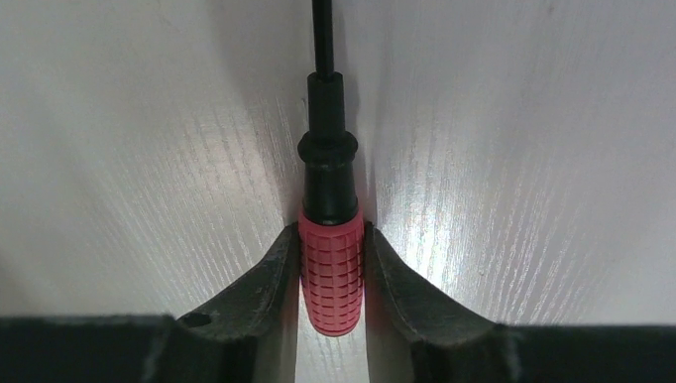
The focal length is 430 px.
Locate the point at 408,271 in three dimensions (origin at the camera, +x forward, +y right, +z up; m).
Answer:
(0.102, 0.017, -0.019)

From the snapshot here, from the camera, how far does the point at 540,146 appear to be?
12.7 cm

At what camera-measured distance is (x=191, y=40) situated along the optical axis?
10.6cm

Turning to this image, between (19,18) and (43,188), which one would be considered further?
(43,188)

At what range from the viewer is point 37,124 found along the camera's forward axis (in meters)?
0.123

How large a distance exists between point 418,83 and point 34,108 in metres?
0.108

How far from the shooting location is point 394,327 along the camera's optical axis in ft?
0.258

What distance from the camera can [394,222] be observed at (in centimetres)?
14.8

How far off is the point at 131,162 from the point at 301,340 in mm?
115

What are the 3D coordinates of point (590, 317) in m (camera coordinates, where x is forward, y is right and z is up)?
(0.186, 0.110, -0.055)

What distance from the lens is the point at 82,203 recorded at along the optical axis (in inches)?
5.65

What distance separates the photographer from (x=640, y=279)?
0.168 metres

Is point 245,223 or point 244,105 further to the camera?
point 245,223

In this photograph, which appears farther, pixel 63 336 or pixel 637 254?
pixel 637 254

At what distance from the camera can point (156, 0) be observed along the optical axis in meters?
0.100

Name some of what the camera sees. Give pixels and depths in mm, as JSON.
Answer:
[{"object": "screwdriver", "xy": [332, 280], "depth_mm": 137}, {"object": "white worktop", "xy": [559, 146], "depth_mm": 127}]

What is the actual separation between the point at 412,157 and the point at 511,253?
6.1 cm

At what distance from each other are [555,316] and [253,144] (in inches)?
5.89
